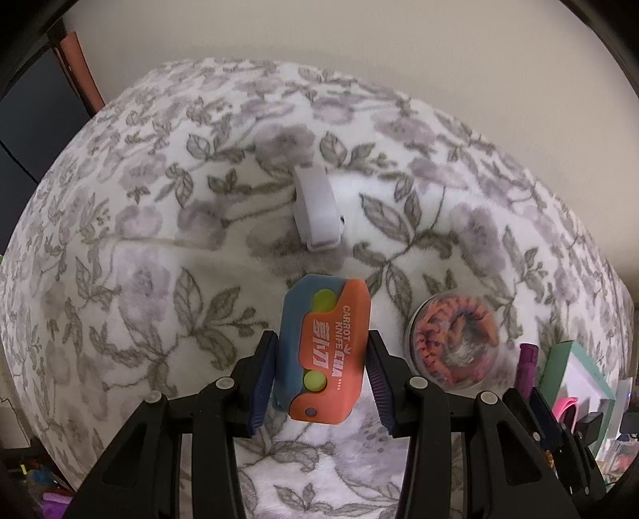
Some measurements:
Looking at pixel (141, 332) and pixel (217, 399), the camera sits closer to pixel (217, 399).
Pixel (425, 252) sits 18.4 cm from the camera.
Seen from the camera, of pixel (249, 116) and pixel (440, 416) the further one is pixel (249, 116).
